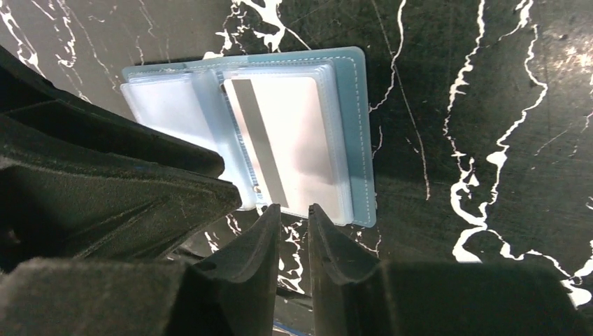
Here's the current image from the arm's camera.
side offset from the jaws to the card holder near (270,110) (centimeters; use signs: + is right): -1.1
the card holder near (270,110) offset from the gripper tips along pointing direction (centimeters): 4.3
